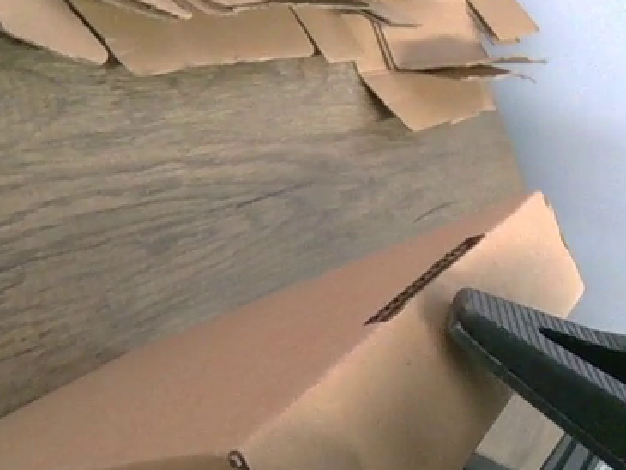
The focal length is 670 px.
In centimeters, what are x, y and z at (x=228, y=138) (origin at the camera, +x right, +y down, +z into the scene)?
(-5.0, -5.6, 39.9)

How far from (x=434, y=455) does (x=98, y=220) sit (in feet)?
0.787

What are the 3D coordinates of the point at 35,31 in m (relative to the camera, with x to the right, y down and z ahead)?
(-0.121, -0.088, 0.296)

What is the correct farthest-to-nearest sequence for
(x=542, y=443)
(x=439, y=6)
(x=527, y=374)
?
(x=439, y=6), (x=542, y=443), (x=527, y=374)

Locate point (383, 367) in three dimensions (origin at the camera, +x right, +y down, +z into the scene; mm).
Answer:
(11, 22, 109)

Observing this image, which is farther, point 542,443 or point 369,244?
point 542,443

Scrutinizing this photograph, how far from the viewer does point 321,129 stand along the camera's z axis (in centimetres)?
47.2

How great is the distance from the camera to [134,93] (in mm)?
353

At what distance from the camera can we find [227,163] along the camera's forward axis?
15.41 inches

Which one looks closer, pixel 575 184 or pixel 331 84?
pixel 331 84

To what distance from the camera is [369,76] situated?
533mm

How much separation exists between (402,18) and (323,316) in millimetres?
462

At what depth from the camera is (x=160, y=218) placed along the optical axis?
0.343 metres

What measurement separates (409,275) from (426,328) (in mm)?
29

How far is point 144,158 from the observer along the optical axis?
0.346 metres

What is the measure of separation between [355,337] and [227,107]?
0.310 metres

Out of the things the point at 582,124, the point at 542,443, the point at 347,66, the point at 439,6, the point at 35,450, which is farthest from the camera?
the point at 582,124

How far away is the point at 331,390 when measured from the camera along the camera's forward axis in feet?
0.322

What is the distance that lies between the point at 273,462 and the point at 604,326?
0.752m

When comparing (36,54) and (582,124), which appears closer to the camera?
(36,54)

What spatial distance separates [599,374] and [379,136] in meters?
0.424

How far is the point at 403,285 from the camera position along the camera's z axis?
0.139 meters

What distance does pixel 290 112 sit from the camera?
1.480ft
